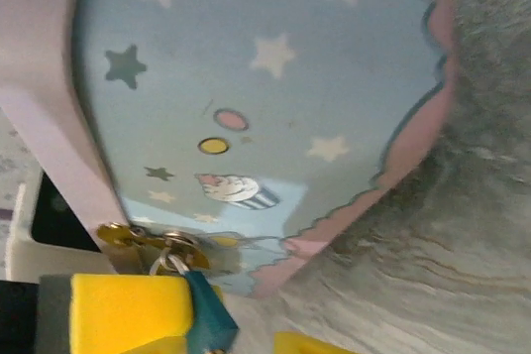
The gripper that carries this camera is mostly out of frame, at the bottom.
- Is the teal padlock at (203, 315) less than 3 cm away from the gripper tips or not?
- Yes.
